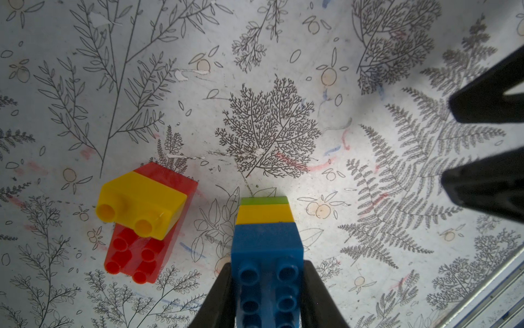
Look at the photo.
Suppose the small yellow plastic brick at (139, 203) gets packed so it sits right over the blue brick at (266, 248). In the photo, does the small yellow plastic brick at (139, 203) move left or right?
A: right B: left
Answer:
A: right
With image x growing to the right, if the target is the green brick at (246, 201) and the gripper is at the small yellow plastic brick at (139, 203), is the error (target x minus gripper x) positive or negative?
A: negative B: positive
Answer:
B: positive
With focus locked on the green brick at (246, 201), does the blue brick at (266, 248) sit behind the focus or in front of the focus?
A: in front of the focus B: behind the focus
Answer:
A: in front of the focus
